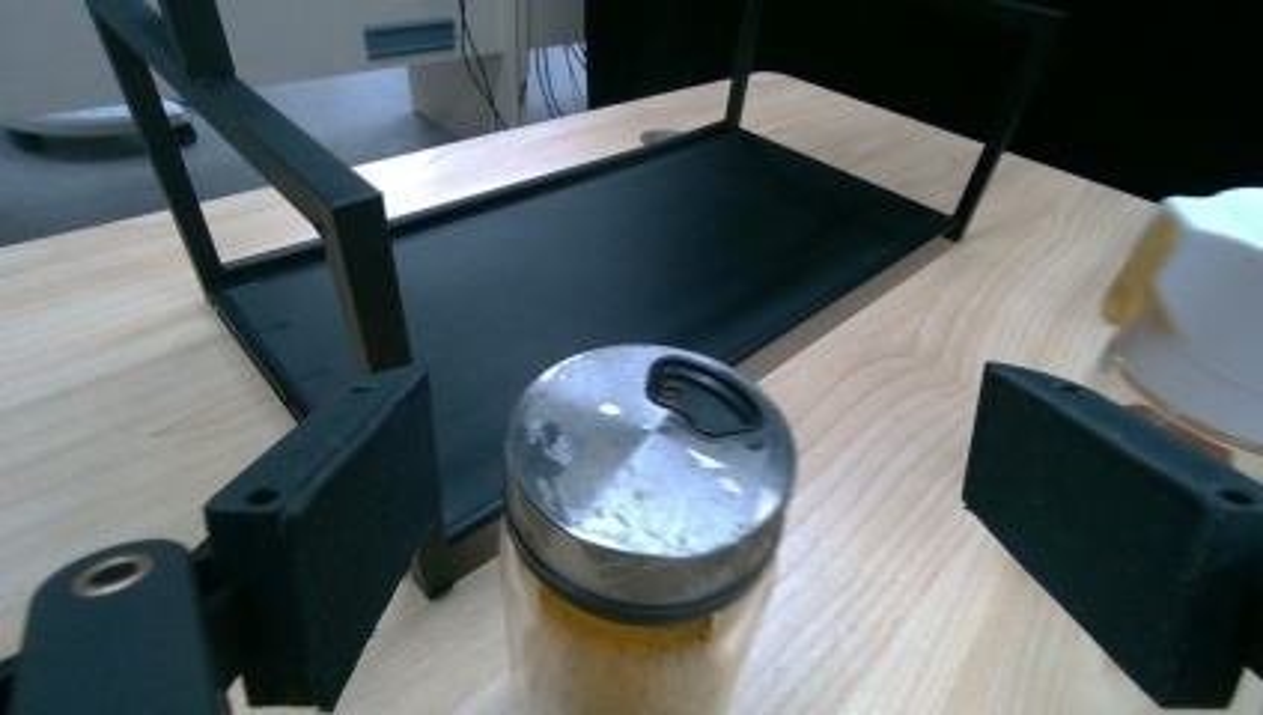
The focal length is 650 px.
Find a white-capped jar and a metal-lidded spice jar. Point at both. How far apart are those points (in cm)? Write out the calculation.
White-capped jar: pixel (1201, 320), depth ≈ 17.9 cm
Metal-lidded spice jar: pixel (641, 516), depth ≈ 11.6 cm
Gap across the image ≈ 16.2 cm
Depth gap = 17.9 − 11.6 = 6.3 cm
Straight-line distance = √(gap across the image² + depth gap²) = √(16.2² + 6.3²) = 17.4 cm
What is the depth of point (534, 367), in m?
0.30
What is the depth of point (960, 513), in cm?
27.0
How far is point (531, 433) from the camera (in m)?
0.13
